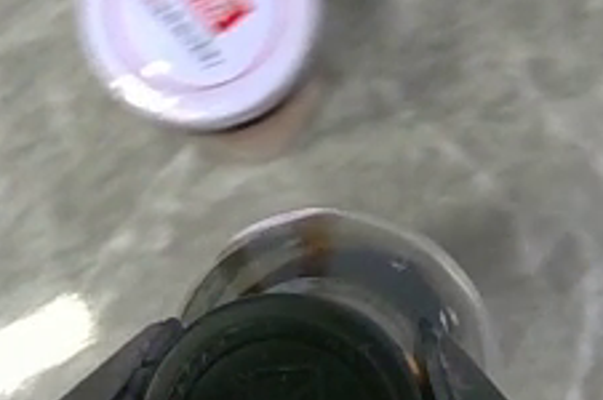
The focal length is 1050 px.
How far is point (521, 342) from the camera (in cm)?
35.8
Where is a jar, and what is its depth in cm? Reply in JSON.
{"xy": [201, 4], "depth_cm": 27.1}
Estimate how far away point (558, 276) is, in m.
0.359
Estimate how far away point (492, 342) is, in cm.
35.6
